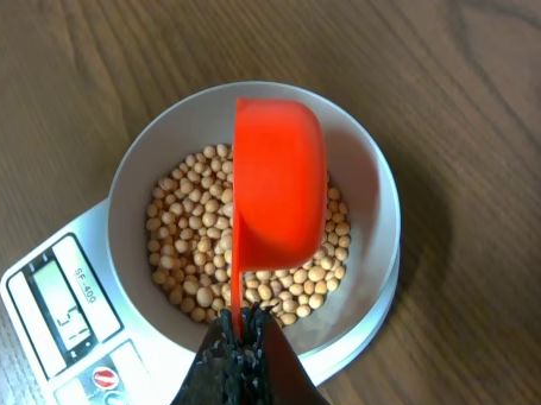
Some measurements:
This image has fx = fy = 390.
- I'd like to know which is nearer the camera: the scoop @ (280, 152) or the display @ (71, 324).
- the scoop
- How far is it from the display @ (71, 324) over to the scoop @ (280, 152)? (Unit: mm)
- about 169 mm
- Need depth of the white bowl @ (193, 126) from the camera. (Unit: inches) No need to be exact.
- about 7 in
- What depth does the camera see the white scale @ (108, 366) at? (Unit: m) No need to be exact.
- about 0.21 m
